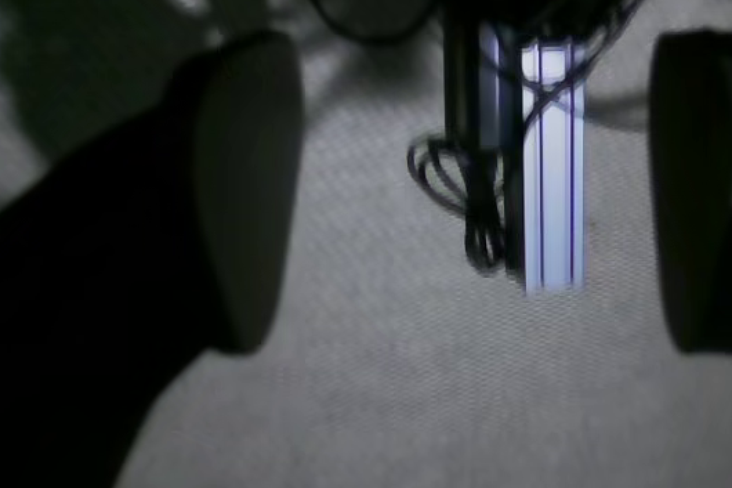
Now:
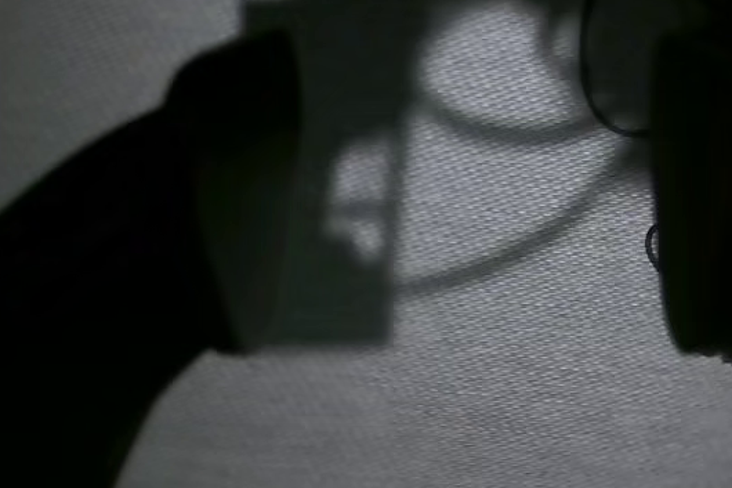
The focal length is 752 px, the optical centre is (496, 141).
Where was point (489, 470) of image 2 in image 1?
[268, 435]
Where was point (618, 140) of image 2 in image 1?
[355, 49]
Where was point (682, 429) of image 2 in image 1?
[473, 352]
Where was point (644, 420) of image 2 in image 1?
[431, 351]
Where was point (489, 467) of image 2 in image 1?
[268, 433]
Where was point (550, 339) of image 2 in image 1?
[314, 286]
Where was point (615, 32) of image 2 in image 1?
out of view
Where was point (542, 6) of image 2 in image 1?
out of view
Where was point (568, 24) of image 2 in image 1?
out of view
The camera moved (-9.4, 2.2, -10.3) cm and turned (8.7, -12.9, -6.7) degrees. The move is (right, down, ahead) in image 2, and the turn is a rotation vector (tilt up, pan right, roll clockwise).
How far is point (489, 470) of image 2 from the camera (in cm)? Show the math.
Same point in image 1: (268, 435)
Lens distortion: small
Corrected for the turn = (268, 435) rotated by (-8.7, 12.9, 6.7) degrees = (395, 538)
Shift in x = 395 - 489 = -94 px
Pixels from centre = 395 - 496 = -101 px
Depth = (focal length * move right - pixels from centre * move ahead) / shift = (752 * (-9.4) - (-101) * (-10.3)) / (-94) = (-7068.8 - 1040.3) / (-94) = -8109.1 / (-94) = 86.3 cm
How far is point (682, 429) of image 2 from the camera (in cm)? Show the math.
Same point in image 1: (473, 352)
Lens distortion: small
Corrected for the turn = (473, 352) rotated by (-8.7, 12.9, 6.7) degrees = (614, 492)
Shift in x = 614 - 682 = -68 px
Pixels from centre = 614 - 496 = 118 px
Depth = (focal length * move right - pixels from centre * move ahead) / shift = (752 * (-9.4) - 118 * (-10.3)) / (-68) = (-7068.8 - (-1215.4)) / (-68) = -5853.4 / (-68) = 86.1 cm
